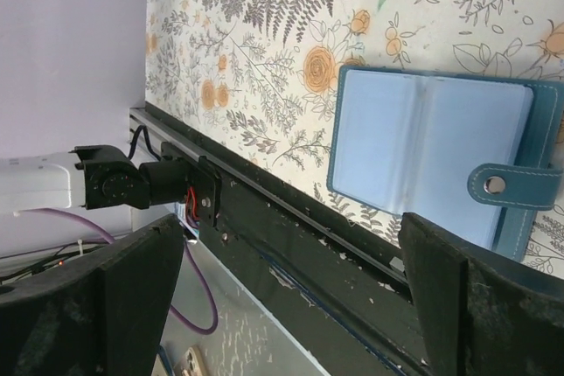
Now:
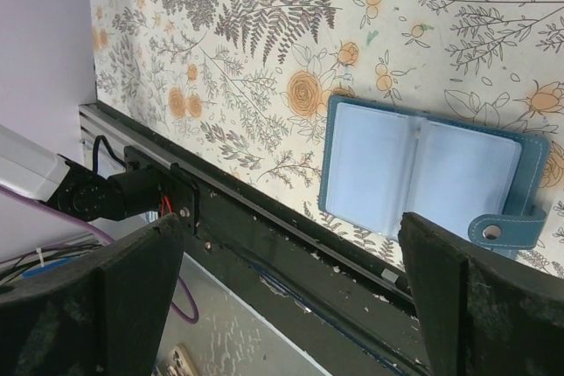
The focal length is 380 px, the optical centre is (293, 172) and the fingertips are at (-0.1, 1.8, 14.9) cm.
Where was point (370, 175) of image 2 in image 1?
[376, 146]
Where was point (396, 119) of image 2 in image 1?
[402, 80]
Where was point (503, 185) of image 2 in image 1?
[511, 140]
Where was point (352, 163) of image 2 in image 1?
[359, 134]
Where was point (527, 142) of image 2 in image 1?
[540, 88]
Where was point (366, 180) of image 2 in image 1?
[372, 152]
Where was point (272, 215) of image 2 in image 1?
[286, 203]
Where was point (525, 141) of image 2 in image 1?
[537, 87]
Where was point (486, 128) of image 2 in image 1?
[494, 78]
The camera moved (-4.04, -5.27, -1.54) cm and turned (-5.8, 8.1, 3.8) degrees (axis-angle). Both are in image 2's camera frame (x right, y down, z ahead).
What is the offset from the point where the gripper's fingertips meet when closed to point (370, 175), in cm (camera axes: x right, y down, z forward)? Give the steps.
Same point in image 1: (376, 146)
Lens distortion: small
Without the rotation = (376, 146) rotated by (5.8, -8.1, -3.8) degrees = (319, 104)
Disparity in y = 104 - 175 = -71 px
Pixels from centre = 104 - 172 = -68 px
Depth = (focal length * move down - pixels from centre * move ahead) / disparity = (380 * (-5.27) - (-68) * (-1.54)) / (-71) = (-2002.6 - 104.72) / (-71) = -2107.32 / (-71) = 29.7 cm
Right of the camera = (x - centre x) * depth / focal length = (370 - 293) * 29.7 / 380 = 6.0 cm
Down from the camera = (y - centre y) * depth / focal length = (175 - 172) * 29.7 / 380 = 0.2 cm
From the fingertips = (right, down, depth) - fingertips = (6.0, 0.2, 29.7) - (-0.1, 1.8, 14.9) = (6.1, -1.6, 14.8) cm
Between the fingers? no
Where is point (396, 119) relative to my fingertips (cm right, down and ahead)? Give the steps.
Same point in image 1: (402, 80)
Lens distortion: small
Without the rotation = (402, 80) rotated by (5.8, -8.1, -3.8) degrees = (341, 36)
Disparity in y = 36 - 119 = -83 px
Pixels from centre = 36 - 172 = -136 px
Depth = (focal length * move down - pixels from centre * move ahead) / disparity = (380 * (-5.27) - (-136) * (-1.54)) / (-83) = (-2002.6 - 209.44) / (-83) = -2212.04 / (-83) = 26.7 cm
Right of the camera = (x - centre x) * depth / focal length = (396 - 293) * 26.7 / 380 = 7.2 cm
Down from the camera = (y - centre y) * depth / focal length = (119 - 172) * 26.7 / 380 = -3.7 cm
From the fingertips = (right, down, depth) - fingertips = (7.2, -3.7, 26.7) - (-0.1, 1.8, 14.9) = (7.3, -5.5, 11.8) cm
Between the fingers? no
